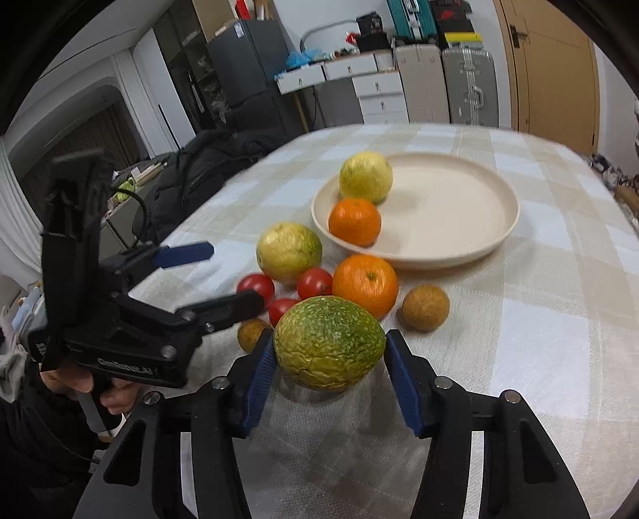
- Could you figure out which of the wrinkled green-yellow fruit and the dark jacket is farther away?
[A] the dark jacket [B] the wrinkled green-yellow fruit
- A
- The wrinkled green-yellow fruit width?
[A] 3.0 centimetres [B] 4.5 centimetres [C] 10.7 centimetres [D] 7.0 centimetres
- B
